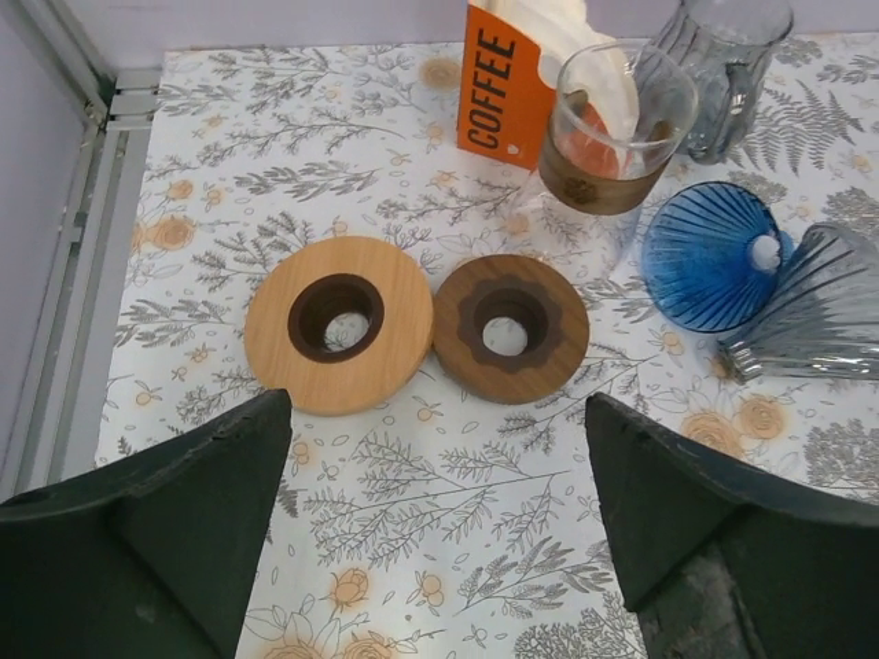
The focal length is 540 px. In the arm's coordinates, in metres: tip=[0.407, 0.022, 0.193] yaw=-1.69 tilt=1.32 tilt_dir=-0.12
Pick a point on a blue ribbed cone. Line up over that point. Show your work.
Blue ribbed cone: at (709, 267)
Spot straight below the gripper: (429, 503)
Error right in the picture: about 0.178 m
Error up in the picture: about 0.144 m
Picture right, in the arm's axes = (cos(yaw), sin(yaw)) = (cos(-1.69), sin(-1.69)) = (-0.119, -0.993)
Picture up, in the arm's axes = (-sin(yaw), cos(yaw)) = (0.993, -0.119)
Move = error right * picture right + error up * picture up = 0.178 * (-0.119, -0.993) + 0.144 * (0.993, -0.119) = (0.122, -0.194) m
Target = tip + move = (0.407, 0.022) + (0.122, -0.194) = (0.529, -0.172) m
Length of the move = sqrt(0.122^2 + (-0.194)^2) = 0.229 m
Lined up before the move (within 0.02 m)? 0.229 >= 0.02, so no
